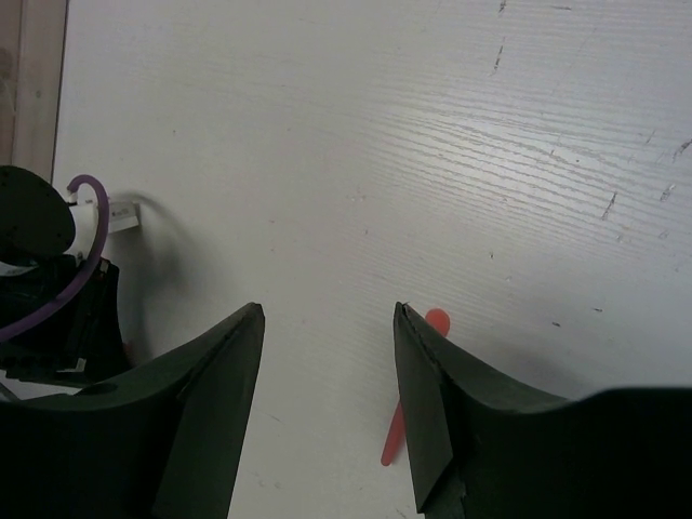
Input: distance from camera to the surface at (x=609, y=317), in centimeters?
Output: 22 centimeters
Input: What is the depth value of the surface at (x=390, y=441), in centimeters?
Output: 28 centimeters
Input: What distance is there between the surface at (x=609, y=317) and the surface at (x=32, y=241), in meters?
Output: 0.32 meters
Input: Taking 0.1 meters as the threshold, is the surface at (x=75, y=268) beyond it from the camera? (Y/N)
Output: Y
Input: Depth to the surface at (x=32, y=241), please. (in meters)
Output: 0.23 meters
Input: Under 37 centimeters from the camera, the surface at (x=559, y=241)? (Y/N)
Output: Y
